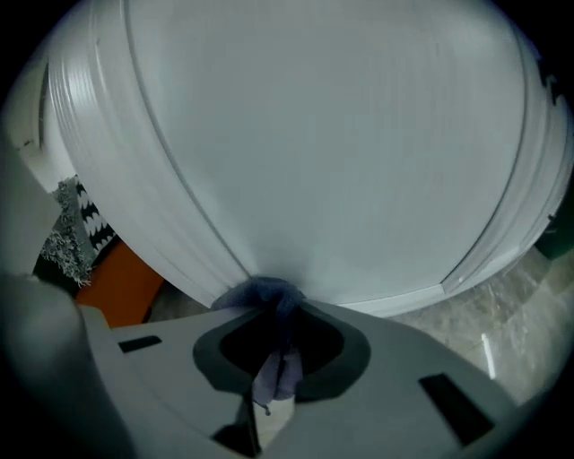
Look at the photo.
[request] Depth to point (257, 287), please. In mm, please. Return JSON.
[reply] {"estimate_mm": 102}
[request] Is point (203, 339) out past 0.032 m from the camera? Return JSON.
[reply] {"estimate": true}
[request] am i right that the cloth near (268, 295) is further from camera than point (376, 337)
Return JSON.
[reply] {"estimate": true}
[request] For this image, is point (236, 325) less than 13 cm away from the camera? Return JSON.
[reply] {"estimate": true}
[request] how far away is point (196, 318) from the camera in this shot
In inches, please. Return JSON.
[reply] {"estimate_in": 2.6}
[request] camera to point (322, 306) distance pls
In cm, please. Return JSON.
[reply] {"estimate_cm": 8.9}
